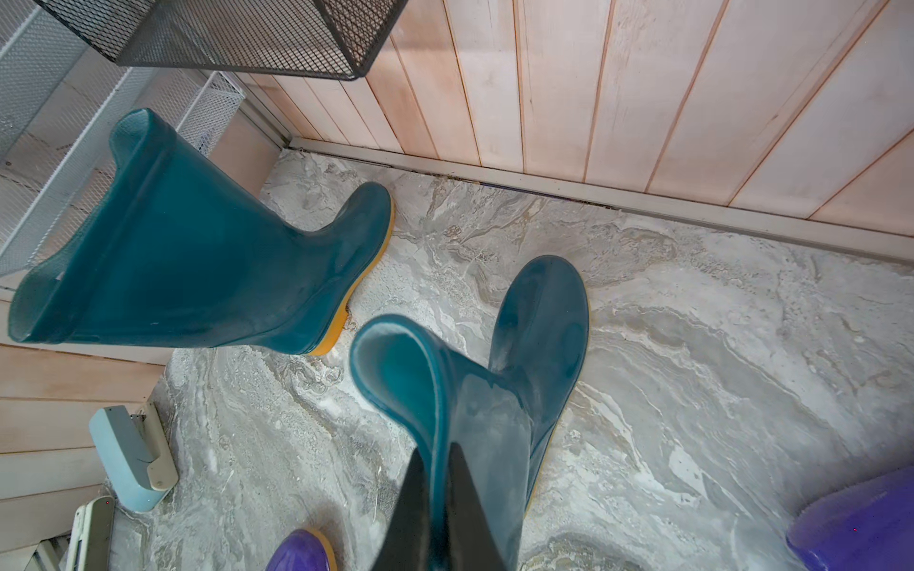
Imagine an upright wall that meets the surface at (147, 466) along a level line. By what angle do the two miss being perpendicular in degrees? 85°
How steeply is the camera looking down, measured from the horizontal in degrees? 65°
